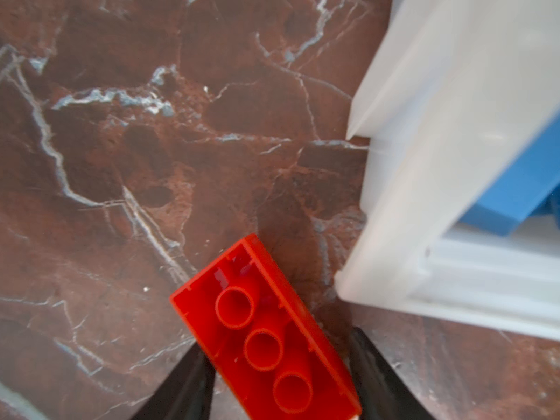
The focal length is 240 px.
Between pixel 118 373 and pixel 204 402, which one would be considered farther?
pixel 118 373

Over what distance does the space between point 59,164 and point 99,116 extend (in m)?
0.027

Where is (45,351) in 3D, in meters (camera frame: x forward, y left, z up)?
(0.108, 0.107, -0.060)

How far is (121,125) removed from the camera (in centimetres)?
10.3

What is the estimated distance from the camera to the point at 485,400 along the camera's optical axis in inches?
3.70

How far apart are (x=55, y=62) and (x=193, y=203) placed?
0.086 metres

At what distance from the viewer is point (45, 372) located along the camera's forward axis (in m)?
0.108

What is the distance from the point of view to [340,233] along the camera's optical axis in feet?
0.317

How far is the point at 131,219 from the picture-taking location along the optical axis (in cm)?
10.4

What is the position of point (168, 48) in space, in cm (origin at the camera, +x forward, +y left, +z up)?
(10.1, 4.8, 6.5)

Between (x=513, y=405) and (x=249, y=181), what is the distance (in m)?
0.135

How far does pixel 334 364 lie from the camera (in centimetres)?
7.8

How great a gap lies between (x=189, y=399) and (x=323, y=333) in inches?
2.06

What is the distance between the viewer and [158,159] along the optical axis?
102 millimetres

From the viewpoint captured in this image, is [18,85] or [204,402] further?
[18,85]

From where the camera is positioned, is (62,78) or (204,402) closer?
(204,402)

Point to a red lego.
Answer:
(238, 305)

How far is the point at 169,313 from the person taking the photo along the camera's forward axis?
4.05 inches
